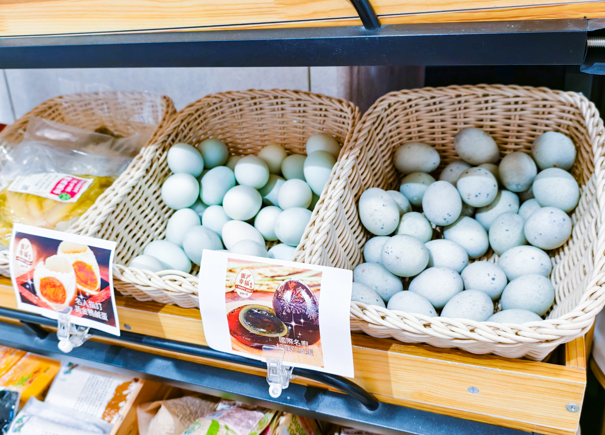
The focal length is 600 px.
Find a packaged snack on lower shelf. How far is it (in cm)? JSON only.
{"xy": [91, 390], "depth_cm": 86.2}
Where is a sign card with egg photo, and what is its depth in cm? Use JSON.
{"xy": [277, 310], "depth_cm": 61.7}
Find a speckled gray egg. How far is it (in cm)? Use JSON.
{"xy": [514, 316], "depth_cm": 66.2}
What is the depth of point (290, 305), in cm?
61.1
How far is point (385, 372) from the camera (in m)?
0.670
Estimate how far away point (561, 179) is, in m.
0.792
